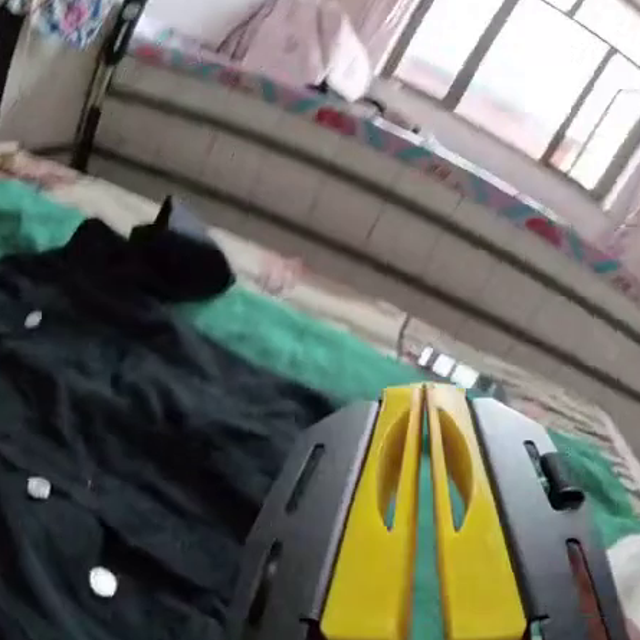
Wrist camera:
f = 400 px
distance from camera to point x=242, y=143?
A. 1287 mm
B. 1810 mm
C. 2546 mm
A. 1287 mm
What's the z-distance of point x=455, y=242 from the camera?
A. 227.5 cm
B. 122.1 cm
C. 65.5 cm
B. 122.1 cm
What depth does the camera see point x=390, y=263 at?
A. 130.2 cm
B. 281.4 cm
A. 130.2 cm
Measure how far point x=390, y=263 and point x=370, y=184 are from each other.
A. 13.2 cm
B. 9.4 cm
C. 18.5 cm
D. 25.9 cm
D. 25.9 cm
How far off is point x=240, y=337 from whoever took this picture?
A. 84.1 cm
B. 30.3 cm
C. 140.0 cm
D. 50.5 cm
D. 50.5 cm
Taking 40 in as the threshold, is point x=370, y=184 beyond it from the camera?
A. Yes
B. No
A. Yes
